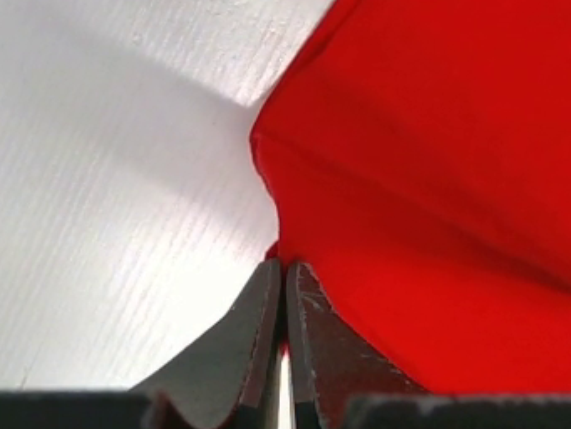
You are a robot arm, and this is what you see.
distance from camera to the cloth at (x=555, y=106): 26.1cm
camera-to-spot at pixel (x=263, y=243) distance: 25.9cm
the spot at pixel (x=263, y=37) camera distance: 23.2cm
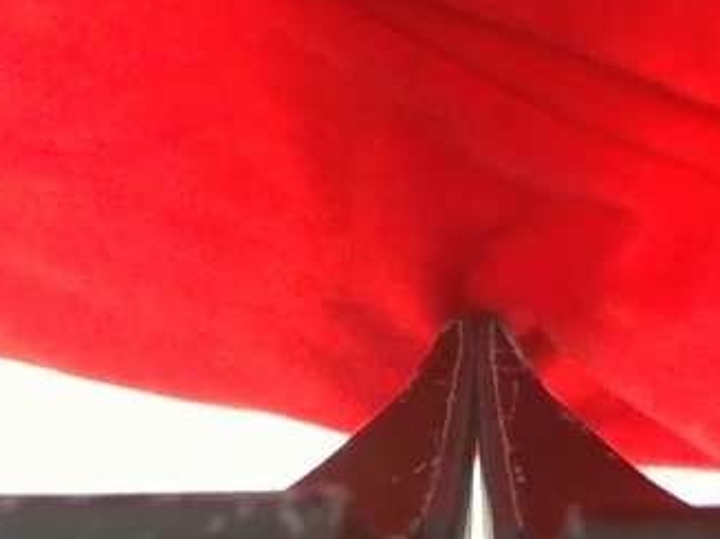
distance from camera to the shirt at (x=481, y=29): 11.2cm
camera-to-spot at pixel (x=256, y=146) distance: 12.8cm
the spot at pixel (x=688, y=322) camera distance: 12.7cm
